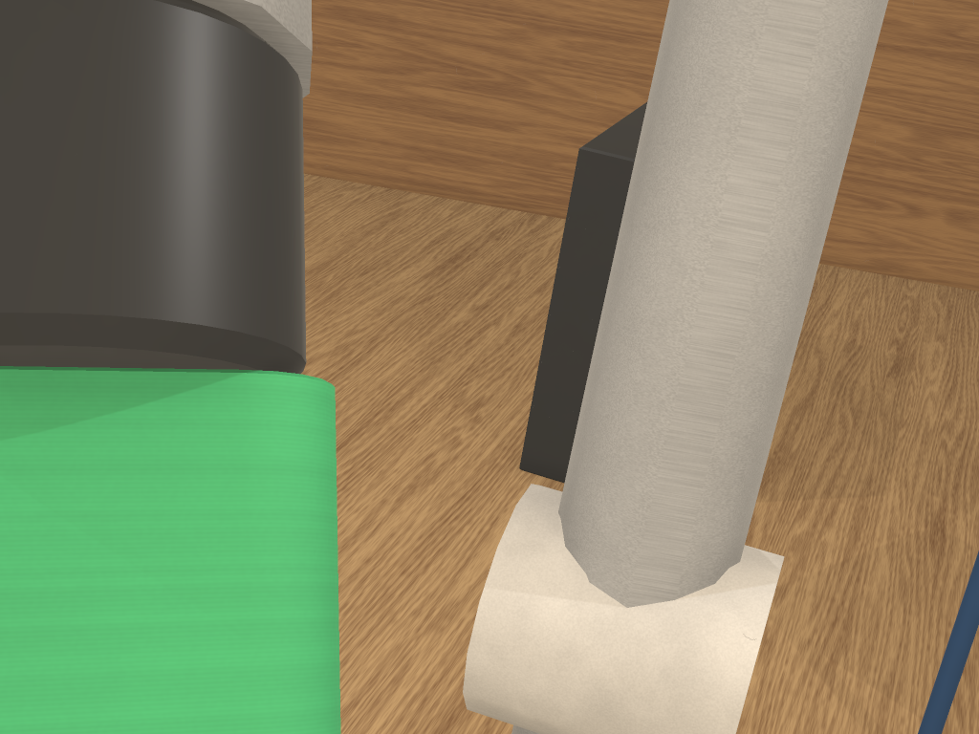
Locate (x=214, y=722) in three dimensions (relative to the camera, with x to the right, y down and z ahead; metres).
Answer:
(-0.032, 0.042, 0.170)

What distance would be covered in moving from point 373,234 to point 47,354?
3.51 metres

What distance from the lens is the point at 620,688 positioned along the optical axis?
1.626ft

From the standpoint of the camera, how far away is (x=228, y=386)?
0.18 meters

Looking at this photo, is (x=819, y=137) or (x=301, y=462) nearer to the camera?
(x=301, y=462)

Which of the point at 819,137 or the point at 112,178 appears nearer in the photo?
the point at 112,178

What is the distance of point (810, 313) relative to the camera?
363.5 cm

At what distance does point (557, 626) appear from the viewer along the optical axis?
0.50m

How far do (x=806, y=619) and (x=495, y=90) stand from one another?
2.07 m

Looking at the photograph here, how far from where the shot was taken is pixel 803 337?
3.46 m

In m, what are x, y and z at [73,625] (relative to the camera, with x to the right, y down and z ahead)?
(-0.048, 0.030, 0.168)

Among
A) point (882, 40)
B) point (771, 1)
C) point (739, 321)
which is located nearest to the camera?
point (771, 1)

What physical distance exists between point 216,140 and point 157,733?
0.229 feet

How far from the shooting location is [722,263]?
0.46 meters

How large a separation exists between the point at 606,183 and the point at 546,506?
1.87m

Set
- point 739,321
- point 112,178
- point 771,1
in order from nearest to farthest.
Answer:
point 112,178 < point 771,1 < point 739,321

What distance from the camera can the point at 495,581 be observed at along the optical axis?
0.51m

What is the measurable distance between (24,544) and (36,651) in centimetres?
1.2

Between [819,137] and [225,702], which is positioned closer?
[225,702]

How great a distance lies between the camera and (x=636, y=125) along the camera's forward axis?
255.2 centimetres

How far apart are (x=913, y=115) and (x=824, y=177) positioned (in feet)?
11.85

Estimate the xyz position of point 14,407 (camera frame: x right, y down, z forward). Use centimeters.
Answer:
(-5.6, 0.5, 17.0)

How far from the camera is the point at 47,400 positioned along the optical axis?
171 millimetres
